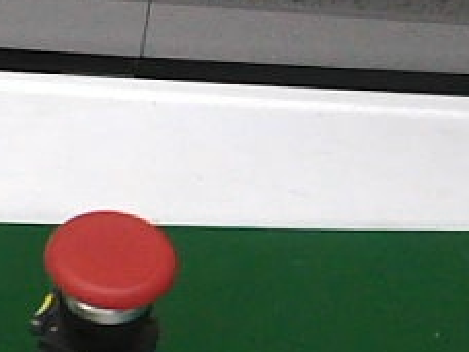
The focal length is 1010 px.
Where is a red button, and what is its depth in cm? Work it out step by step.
Location: (107, 258)
Opposite edges: (46, 259), (175, 259)
Apparent span = 175 - 46 = 129 px
Physical span ~ 3.8 cm
Depth = focal length * physical span / apparent span = 1010 * 3.8 / 129 = 29.8 cm
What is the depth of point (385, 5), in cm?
55.5
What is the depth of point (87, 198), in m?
0.51
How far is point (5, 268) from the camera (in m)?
0.38
